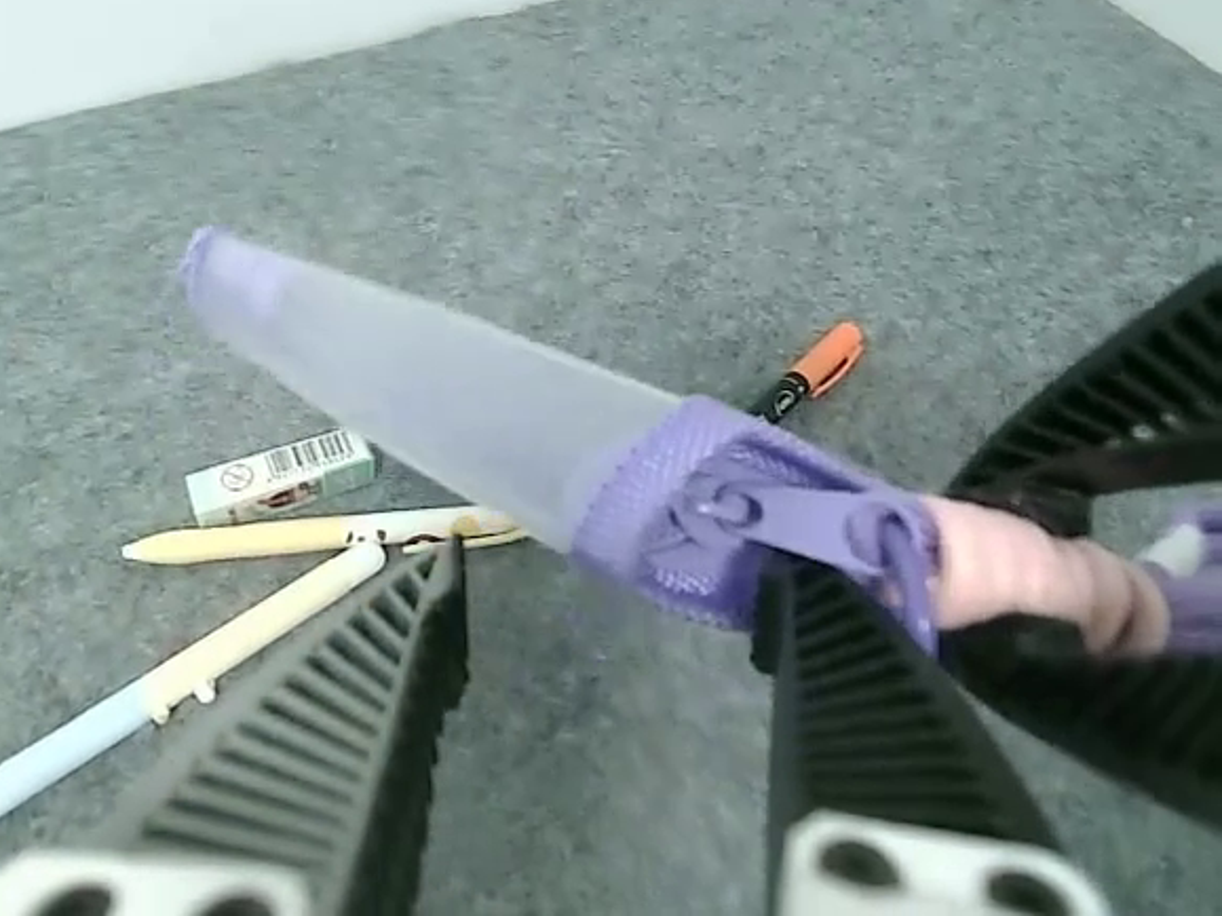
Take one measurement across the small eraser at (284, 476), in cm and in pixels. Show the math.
True size ~ 2.0 cm
Opposite edges: (276, 448), (293, 507)
Apparent size = sqrt((293 - 276)**2 + (507 - 448)**2) = 61 px
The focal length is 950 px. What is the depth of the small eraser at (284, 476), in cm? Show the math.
Distance from the camera = focal length * true size / apparent size = 950 * 2.0 / 61 = 31.1 cm
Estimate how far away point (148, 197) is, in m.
0.401
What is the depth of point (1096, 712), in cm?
10.6
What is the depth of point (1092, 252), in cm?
45.2
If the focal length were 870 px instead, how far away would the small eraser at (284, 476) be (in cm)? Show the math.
Distance from the camera = focal length * true size / apparent size = 870 * 2.0 / 61 = 28.5 cm
